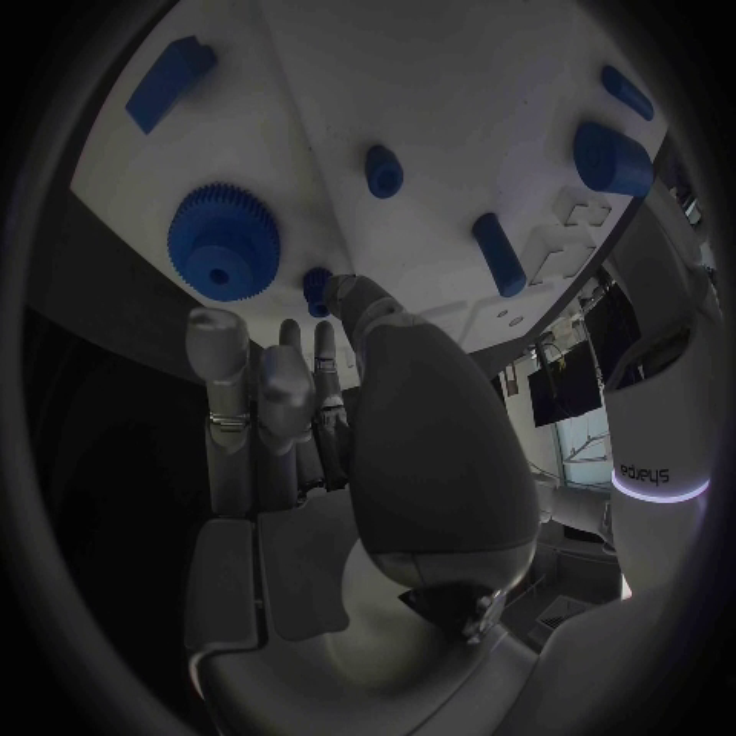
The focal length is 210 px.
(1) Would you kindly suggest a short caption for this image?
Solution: A robotic hand reaches for a small blue part on a pale table.
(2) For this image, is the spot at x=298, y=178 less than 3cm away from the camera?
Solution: no
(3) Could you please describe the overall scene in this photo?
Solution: A robotic hand with gray fingers reaches toward a pale tabletop on which several blue parts are spread out, including toothed gears and cylindrical pieces. The view is dim and strongly curved, with dark edges around it. Part of a white robot body with a glowing ring is visible on the right.
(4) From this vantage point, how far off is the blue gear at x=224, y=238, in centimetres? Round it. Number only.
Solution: 7
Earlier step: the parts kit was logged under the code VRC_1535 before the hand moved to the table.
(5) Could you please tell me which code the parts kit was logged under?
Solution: VRC_1535
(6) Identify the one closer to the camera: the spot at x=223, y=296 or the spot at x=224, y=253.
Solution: spot at x=224, y=253
